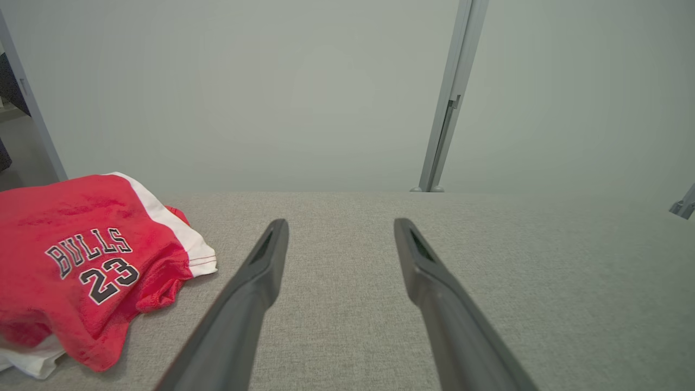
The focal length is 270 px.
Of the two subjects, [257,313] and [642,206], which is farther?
[642,206]

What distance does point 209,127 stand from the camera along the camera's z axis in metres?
0.651

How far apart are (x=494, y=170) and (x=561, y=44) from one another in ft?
1.147

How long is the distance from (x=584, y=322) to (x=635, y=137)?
91.8 cm

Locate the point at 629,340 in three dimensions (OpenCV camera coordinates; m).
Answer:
(0.256, 0.121, 0.229)

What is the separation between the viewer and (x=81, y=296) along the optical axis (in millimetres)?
188

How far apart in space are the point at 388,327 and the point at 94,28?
2.606ft

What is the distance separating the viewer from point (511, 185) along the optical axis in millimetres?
838

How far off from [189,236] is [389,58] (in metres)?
0.574

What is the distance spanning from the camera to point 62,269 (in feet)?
0.607

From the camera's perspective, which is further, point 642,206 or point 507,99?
point 507,99

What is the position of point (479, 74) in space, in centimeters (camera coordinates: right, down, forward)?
(32.9, -33.8, 66.1)

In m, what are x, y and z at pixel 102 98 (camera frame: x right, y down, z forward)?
(-0.567, -0.254, 0.589)

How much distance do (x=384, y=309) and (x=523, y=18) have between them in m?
0.749

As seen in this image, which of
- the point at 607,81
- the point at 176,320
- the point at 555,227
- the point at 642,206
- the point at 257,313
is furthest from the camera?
the point at 607,81

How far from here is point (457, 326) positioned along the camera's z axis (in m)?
0.062

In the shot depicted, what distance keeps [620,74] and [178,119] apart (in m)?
1.159

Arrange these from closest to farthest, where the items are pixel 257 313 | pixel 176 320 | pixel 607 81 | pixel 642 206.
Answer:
pixel 257 313 < pixel 176 320 < pixel 642 206 < pixel 607 81

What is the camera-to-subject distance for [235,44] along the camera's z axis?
57.0cm

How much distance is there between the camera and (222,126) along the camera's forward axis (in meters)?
0.654

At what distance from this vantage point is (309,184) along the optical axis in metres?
0.758

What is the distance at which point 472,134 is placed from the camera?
0.742 meters

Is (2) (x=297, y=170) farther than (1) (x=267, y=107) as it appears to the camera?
Yes
